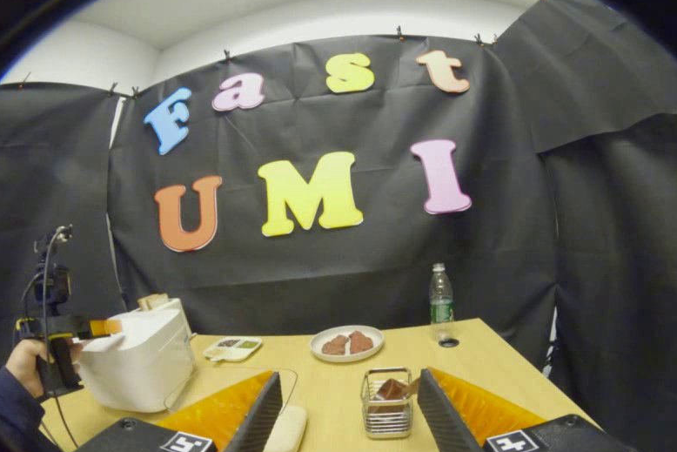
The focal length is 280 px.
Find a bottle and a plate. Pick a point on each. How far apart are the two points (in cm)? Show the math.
Bottle: at (439, 283), depth: about 69.3 cm
Plate: at (369, 331), depth: about 80.6 cm
Offset in the image plane: about 23.8 cm
Depth offset = 80.6 - 69.3 = 11.3 cm
Distance = sqrt(offset in the image plane^2 + depth offset^2) = sqrt(23.8^2 + 11.3^2) = 26.3 cm
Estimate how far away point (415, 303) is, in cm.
93.1
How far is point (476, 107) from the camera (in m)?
0.83
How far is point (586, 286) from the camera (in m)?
0.69
